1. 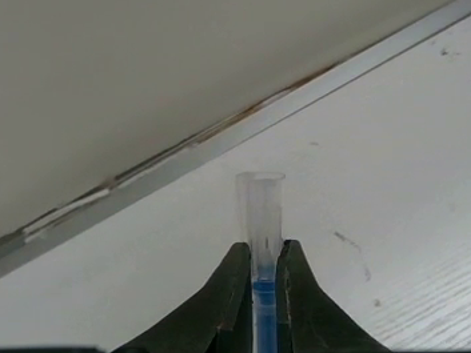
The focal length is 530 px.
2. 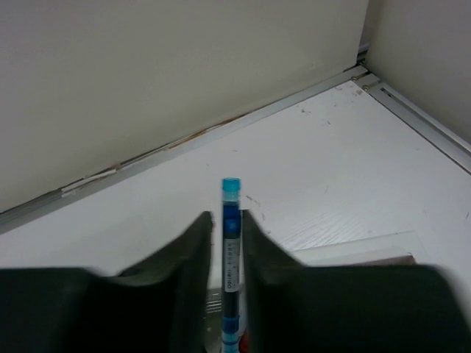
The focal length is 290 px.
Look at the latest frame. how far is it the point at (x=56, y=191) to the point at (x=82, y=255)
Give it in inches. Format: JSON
{"estimate_in": 4.7}
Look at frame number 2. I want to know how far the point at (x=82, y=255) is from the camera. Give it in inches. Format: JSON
{"estimate_in": 14.0}
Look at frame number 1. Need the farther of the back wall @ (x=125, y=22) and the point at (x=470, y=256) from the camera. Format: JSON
{"estimate": "back wall @ (x=125, y=22)"}
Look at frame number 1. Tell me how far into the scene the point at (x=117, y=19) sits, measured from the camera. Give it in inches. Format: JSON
{"estimate_in": 14.5}
